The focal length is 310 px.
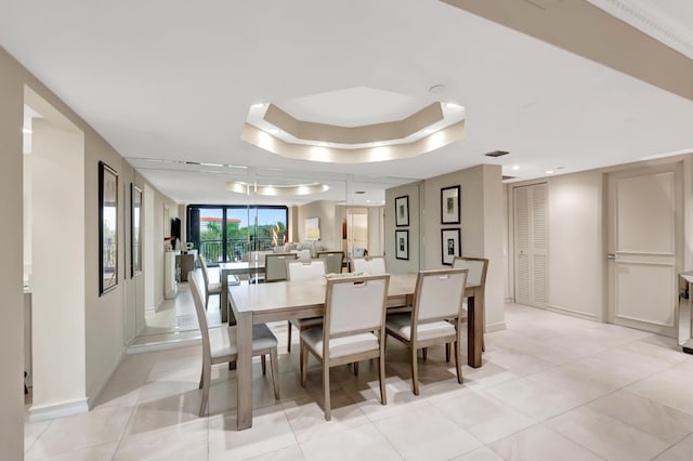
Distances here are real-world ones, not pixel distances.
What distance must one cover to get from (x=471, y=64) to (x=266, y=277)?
11.8 ft

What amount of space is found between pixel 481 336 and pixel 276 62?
9.61 ft

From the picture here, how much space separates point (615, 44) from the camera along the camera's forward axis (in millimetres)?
1620

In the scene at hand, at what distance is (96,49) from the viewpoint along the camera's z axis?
138cm

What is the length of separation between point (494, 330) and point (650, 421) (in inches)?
76.5

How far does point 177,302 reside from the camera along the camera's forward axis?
196 inches

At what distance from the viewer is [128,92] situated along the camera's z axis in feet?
6.00

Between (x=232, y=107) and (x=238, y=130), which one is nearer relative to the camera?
(x=232, y=107)

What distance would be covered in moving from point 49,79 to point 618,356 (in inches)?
207

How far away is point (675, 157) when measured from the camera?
12.3ft

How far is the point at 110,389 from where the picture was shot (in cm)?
266

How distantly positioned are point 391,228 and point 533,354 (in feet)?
9.21

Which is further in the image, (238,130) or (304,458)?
(238,130)

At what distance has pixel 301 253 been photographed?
472 cm

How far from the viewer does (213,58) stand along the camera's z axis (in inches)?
58.8

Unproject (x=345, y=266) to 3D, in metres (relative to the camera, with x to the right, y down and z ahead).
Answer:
(-0.01, 0.60, 5.03)

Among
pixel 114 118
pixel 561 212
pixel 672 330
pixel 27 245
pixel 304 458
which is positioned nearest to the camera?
pixel 304 458

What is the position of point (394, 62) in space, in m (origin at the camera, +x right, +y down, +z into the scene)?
(0.24, -0.83, 1.51)

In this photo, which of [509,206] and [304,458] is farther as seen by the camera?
[509,206]

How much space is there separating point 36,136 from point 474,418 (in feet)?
12.3

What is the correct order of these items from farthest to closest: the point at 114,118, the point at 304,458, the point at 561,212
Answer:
1. the point at 561,212
2. the point at 114,118
3. the point at 304,458

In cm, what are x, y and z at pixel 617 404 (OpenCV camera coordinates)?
(209, 134, 235)

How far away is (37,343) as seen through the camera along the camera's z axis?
7.33ft
